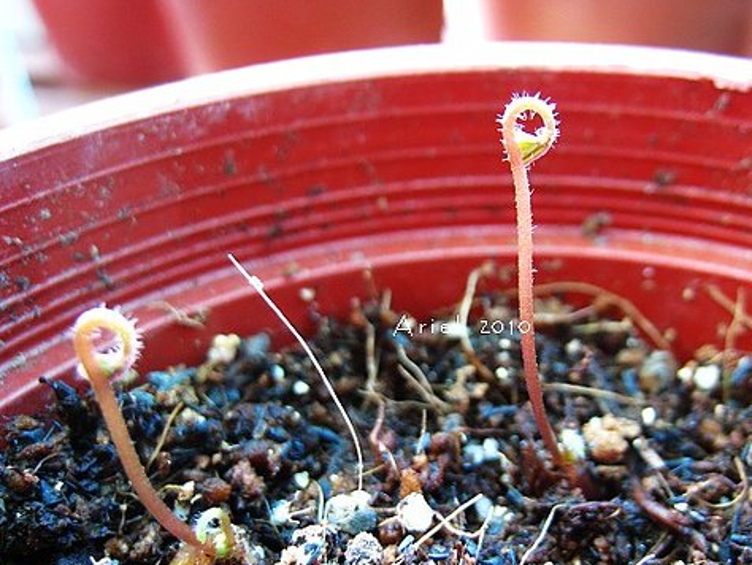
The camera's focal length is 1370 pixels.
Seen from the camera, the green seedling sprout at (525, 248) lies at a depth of 6 in.
